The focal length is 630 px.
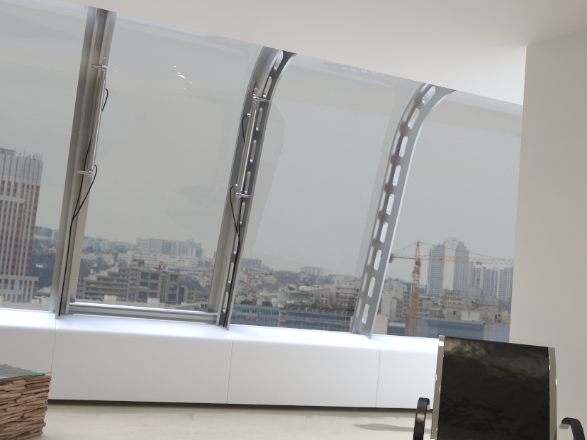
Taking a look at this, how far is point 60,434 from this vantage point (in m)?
4.26

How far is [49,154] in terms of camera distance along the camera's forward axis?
5.36 m

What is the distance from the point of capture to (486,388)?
3.44 metres

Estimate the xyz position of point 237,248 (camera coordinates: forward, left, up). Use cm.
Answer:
(585, 52, -26)

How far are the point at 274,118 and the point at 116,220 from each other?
1742 mm

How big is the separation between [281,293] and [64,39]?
3103 mm

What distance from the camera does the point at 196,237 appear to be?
596 centimetres

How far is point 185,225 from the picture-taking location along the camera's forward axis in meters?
5.90

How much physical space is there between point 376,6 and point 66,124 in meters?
2.91

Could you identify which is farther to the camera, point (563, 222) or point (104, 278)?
point (104, 278)

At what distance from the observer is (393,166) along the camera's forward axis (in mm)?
6463

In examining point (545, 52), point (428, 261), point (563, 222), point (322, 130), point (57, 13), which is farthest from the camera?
point (428, 261)

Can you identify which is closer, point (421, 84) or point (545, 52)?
point (545, 52)

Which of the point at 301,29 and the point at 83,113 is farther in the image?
the point at 83,113

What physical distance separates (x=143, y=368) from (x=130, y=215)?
1.38m

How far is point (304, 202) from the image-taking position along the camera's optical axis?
6.25m

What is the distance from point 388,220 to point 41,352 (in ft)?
11.5

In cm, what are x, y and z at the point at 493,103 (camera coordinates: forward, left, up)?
(636, -200, 117)

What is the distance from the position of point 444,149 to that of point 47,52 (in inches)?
156

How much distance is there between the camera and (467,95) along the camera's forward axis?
6223mm

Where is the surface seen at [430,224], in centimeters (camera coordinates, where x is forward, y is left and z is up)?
(679, -147, -5)

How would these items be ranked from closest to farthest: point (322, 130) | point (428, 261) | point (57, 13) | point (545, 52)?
point (545, 52) < point (57, 13) < point (322, 130) < point (428, 261)

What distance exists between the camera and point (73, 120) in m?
5.33
